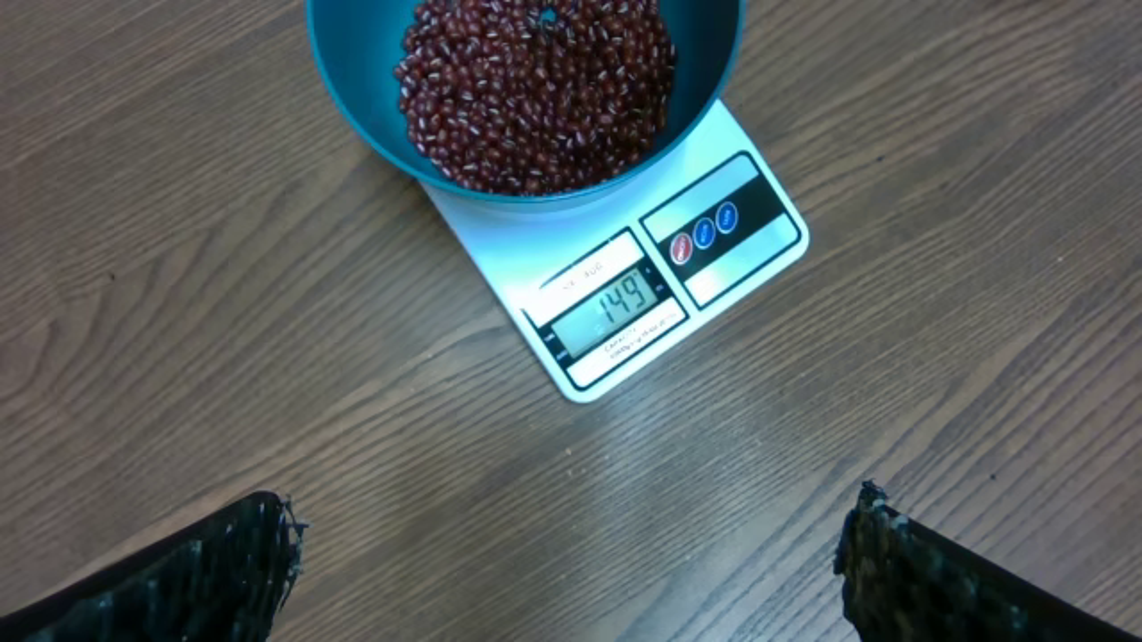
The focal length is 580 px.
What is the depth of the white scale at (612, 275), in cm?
29.8
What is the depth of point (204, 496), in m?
0.29
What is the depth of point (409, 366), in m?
0.30
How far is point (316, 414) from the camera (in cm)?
29.8
